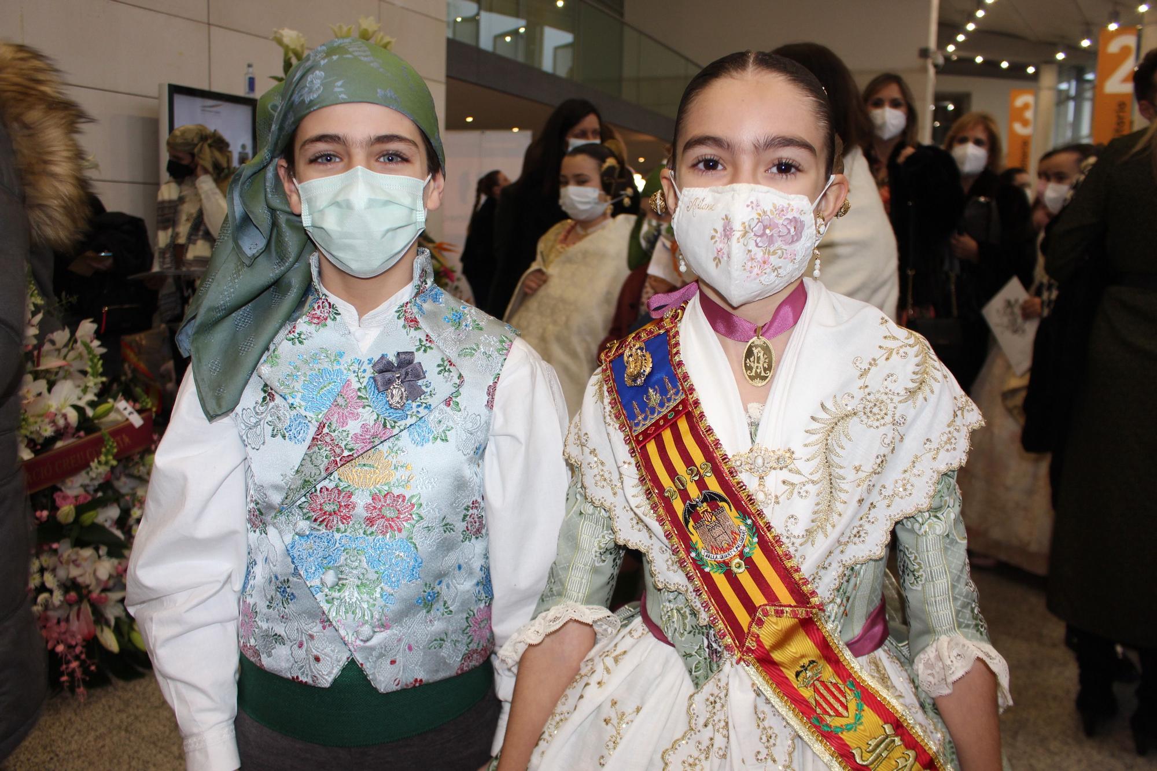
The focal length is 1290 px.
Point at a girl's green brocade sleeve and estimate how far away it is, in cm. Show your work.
Position in the image: (942, 596)
Endpoints: (942, 476), (951, 689)
Size in the image = √((951 - 942)² + (689 - 476)²) = 213 px
Physical size ≈ 18.4 cm
Distance from the camera = focal length × physical size / size in the image = 1290 × 18.4 / 213 = 111.4 cm
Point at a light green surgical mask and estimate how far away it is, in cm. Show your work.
Position in the image: (363, 218)
Endpoints: (301, 216), (424, 219)
Size in the image = √((424 - 301)² + (219 - 216)²) = 123 px
Physical size ≈ 12.2 cm
Distance from the camera = focal length × physical size / size in the image = 1290 × 12.2 / 123 = 128.0 cm
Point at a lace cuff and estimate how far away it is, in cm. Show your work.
Position in the image: (552, 625)
Endpoints: (497, 653), (608, 610)
Size in the image = √((608 - 497)² + (653 - 610)²) = 119 px
Physical size ≈ 10.7 cm
Distance from the camera = focal length × physical size / size in the image = 1290 × 10.7 / 119 = 116.0 cm
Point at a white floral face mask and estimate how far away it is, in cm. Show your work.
Position in the image: (746, 238)
Endpoints: (674, 233), (818, 242)
Size in the image = √((818 - 674)² + (242 - 233)²) = 144 px
Physical size ≈ 12.7 cm
Distance from the camera = focal length × physical size / size in the image = 1290 × 12.7 / 144 = 113.8 cm
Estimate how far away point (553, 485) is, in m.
1.276
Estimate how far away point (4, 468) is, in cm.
123.1
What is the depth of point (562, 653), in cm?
116.7
